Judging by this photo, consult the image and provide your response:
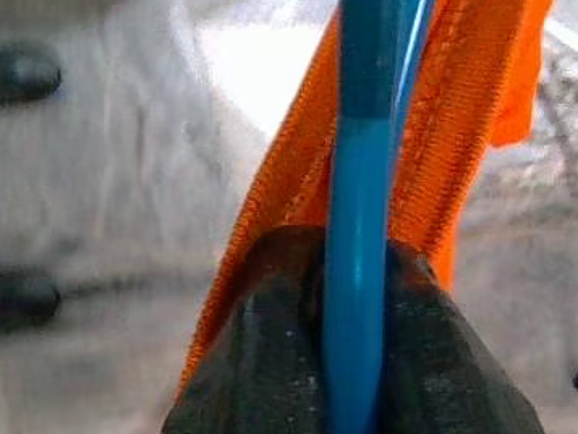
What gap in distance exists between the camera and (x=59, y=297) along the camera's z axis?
0.728 meters

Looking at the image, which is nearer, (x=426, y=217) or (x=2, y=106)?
(x=426, y=217)

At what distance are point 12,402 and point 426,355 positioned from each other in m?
0.730

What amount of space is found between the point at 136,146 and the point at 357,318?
75.3 cm

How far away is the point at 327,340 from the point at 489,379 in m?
0.016

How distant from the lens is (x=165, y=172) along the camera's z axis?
792 millimetres

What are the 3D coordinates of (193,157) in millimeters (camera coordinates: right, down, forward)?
(-115, -70, 806)

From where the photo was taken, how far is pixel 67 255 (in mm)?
741

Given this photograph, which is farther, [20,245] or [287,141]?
[20,245]

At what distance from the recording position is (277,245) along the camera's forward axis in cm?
8.6

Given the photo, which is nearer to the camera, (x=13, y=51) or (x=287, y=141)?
(x=287, y=141)

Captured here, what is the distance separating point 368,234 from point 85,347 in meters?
0.714

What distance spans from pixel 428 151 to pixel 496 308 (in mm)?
844

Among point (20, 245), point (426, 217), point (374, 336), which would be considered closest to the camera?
point (374, 336)

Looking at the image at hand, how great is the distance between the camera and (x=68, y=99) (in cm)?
77.6

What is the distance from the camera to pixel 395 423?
5.9cm

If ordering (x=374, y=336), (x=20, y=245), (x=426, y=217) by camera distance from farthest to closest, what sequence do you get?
(x=20, y=245)
(x=426, y=217)
(x=374, y=336)

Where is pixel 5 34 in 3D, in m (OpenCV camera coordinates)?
(-0.321, -0.205, 0.770)

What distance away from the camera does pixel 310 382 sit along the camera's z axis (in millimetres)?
62

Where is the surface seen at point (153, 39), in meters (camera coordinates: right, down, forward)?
(-0.165, -0.214, 0.822)

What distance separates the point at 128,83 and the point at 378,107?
30.39 inches

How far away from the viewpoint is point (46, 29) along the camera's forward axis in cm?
78.5

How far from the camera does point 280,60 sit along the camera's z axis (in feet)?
2.844
